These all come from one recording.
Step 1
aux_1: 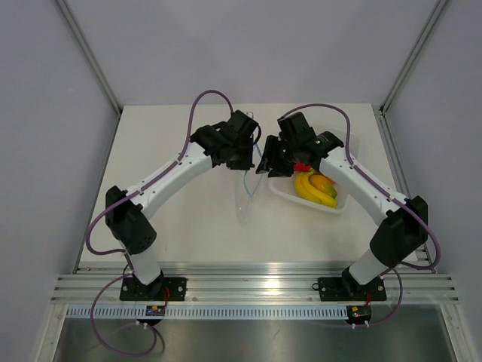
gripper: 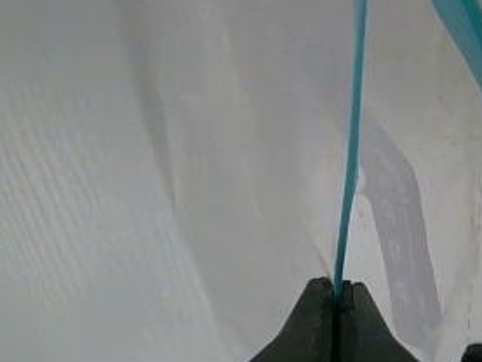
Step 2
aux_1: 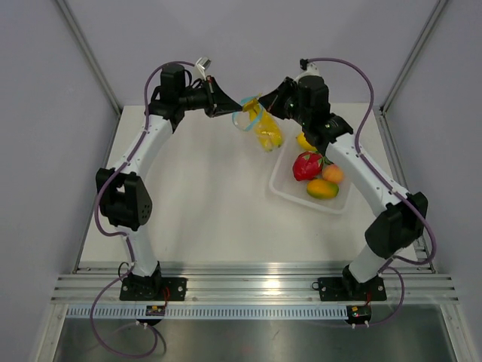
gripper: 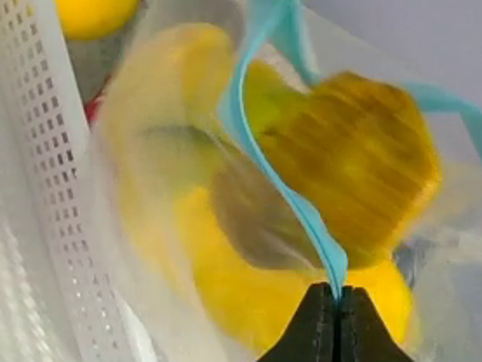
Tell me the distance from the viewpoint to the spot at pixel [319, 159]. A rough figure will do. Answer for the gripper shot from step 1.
It's 34 cm away.

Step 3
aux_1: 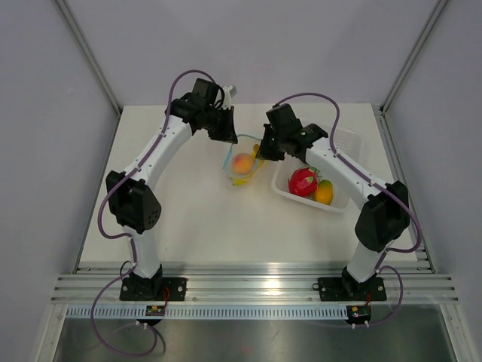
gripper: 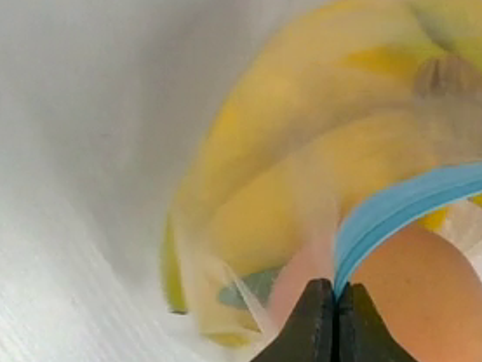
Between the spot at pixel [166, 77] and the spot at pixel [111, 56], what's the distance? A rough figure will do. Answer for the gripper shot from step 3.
Around 3 cm, point to point.

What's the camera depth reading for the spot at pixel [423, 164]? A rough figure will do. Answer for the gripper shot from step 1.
About 34 cm from the camera.

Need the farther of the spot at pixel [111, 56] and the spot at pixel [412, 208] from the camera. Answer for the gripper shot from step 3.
The spot at pixel [111, 56] lies farther out.

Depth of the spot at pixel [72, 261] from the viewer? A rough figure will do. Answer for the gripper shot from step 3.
Depth: 34 cm.

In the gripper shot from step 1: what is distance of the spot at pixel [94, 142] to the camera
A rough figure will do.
Estimated at 33 cm.

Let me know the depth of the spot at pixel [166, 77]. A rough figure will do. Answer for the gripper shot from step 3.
That's 34 cm.

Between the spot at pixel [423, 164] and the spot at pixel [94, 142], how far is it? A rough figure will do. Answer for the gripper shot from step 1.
Somewhere around 16 cm.

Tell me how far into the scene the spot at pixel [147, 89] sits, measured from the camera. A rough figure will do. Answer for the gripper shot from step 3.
It's 34 cm away.

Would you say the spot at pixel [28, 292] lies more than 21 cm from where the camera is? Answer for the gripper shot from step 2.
Yes

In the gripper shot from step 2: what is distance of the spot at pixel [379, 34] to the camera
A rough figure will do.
79 cm or so.

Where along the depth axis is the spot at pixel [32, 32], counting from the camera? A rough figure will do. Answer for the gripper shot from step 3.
32 cm or so.

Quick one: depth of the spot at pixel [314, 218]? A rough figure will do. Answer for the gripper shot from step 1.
It's roughly 34 cm from the lens.

